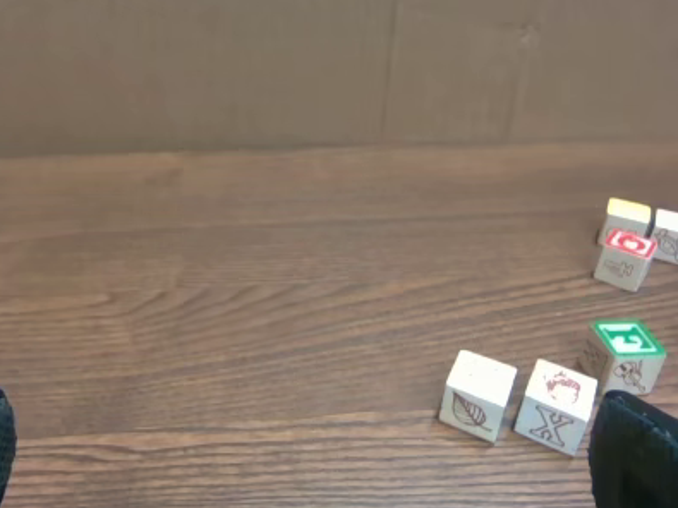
Measured left/right from the fingertips, the teal cube located at (625, 349) sits 18.2 centimeters to the right.
The gripper's remaining advance to be level with the teal cube located at (625, 349) is 17.2 centimeters.
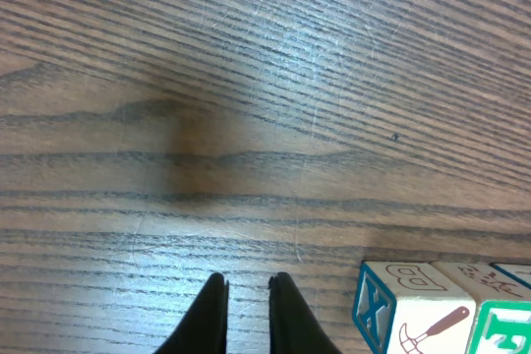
Measured left/right from the fingertips, the end block located at (412, 310) sits 6.0 centimeters to the right.
The gripper's remaining advance to be level with the end block located at (412, 310) is 0.9 centimeters.
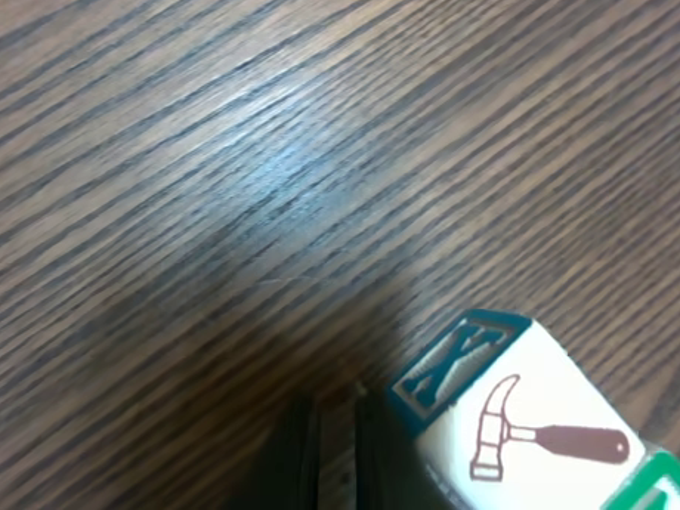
Measured left/right from the fingertips, the green-edged block located at (670, 487) sits 5.6 centimeters to the right.
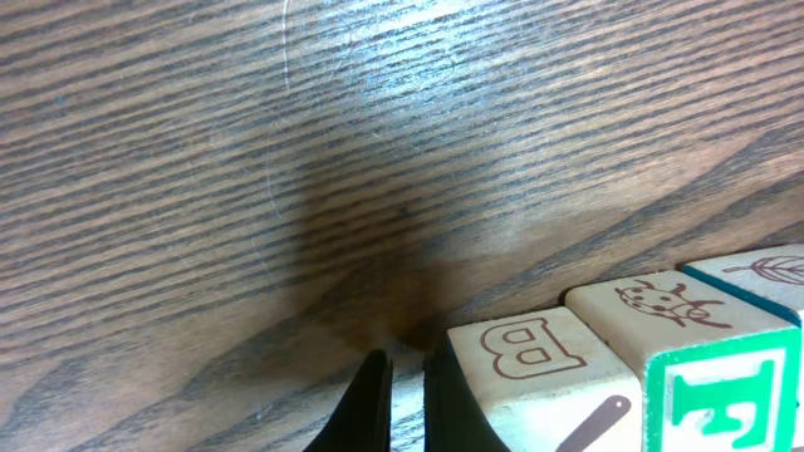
Measured left/right from the fingertips, the animal block located at (663, 308) sits 5.5 centimeters to the right.
